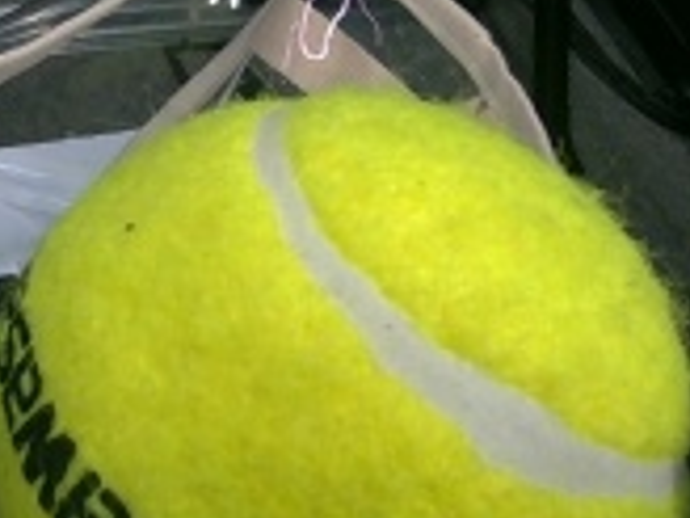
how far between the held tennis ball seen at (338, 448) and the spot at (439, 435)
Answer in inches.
roughly 0.3 in
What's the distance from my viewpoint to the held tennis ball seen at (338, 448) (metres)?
roughly 0.063 m
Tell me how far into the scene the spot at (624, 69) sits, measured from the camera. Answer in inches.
roughly 64.8 in
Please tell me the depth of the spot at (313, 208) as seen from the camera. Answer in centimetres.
roughly 6.9 cm
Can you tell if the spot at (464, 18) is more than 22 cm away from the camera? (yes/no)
yes
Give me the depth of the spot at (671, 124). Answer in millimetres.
roughly 1614 mm
